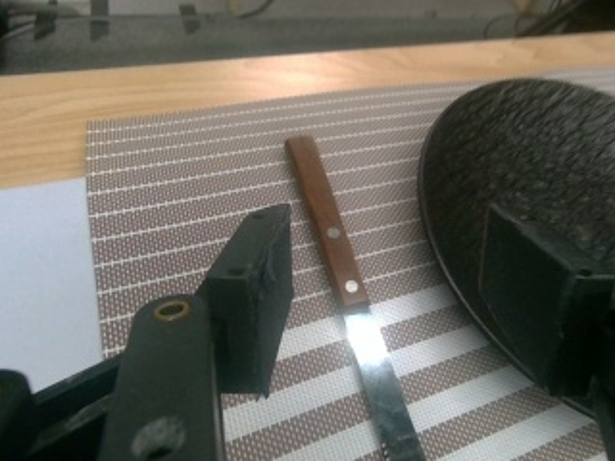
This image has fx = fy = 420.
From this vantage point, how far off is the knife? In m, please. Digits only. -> 0.20
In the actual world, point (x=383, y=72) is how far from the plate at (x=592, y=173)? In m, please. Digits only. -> 0.16
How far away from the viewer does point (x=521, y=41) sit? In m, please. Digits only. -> 0.36
